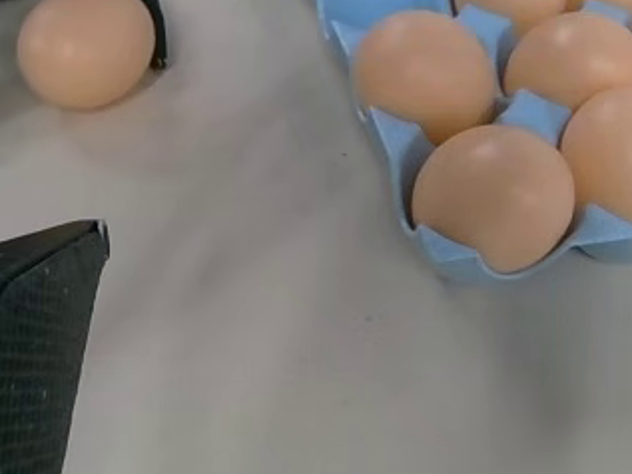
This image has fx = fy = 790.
Query: how far away is the point at (605,90) from the camera in this shot
Roughly is fine. Answer in a sentence.
Result: The z-distance from the camera to the point at (605,90) is 9 in.
Query: i need the depth for the point at (186,236)
Roughly is fine. Answer in a sentence.
Result: Along the camera's viewing axis, the point at (186,236) is 9 in out.
Query: Quick one: depth of the point at (519,331)? Roughly is fine. Answer in a sentence.
Result: From the viewpoint of this photo, the point at (519,331) is 8 in away.
Query: How far does the point at (387,289) lie from the point of view of this shot? Roughly is fine. Answer in a sentence.
Result: The photo places the point at (387,289) at a depth of 9 in.
